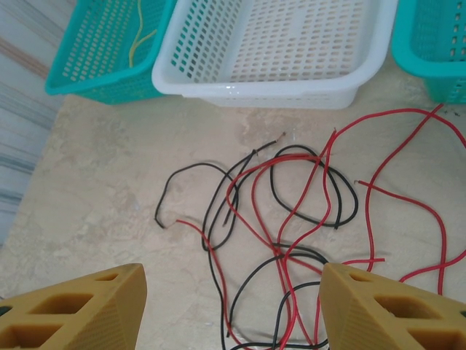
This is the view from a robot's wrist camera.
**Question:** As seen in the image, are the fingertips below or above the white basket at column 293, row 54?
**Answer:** below

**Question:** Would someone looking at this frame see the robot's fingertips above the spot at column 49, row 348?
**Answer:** yes

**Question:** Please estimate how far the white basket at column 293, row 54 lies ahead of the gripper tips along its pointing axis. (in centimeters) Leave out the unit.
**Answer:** 35.9

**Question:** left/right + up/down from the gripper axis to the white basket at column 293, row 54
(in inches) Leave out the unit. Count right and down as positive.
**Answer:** [+3.2, -1.6]

